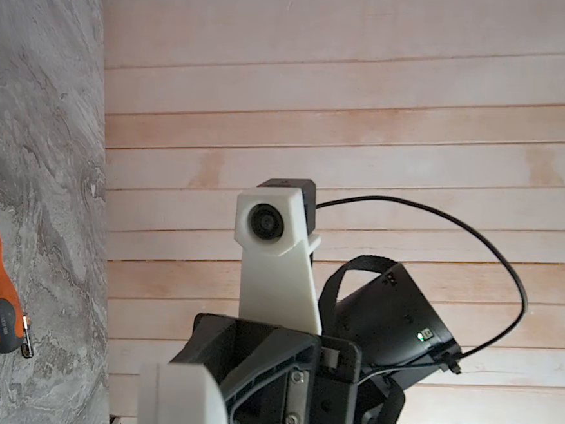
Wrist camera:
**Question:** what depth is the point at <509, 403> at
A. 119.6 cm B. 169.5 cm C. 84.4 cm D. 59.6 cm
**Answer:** C

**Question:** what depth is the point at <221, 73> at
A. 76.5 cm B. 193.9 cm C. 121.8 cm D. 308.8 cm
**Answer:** A

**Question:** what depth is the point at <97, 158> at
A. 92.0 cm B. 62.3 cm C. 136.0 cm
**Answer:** B

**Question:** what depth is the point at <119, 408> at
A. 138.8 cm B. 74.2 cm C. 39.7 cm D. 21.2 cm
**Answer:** B

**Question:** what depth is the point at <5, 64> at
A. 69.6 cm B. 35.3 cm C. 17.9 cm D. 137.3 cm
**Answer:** B

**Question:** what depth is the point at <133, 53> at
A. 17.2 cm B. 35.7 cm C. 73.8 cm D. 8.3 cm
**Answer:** C

